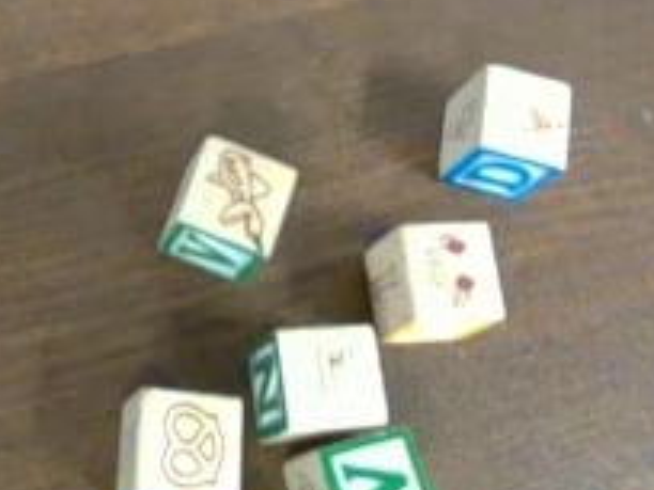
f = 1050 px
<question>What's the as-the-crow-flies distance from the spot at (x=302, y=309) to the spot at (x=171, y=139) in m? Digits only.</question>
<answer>0.071</answer>
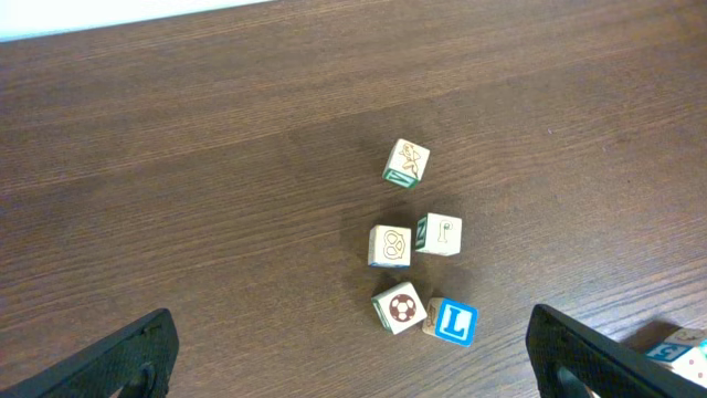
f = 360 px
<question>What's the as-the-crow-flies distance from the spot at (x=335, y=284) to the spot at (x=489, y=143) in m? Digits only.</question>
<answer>0.211</answer>
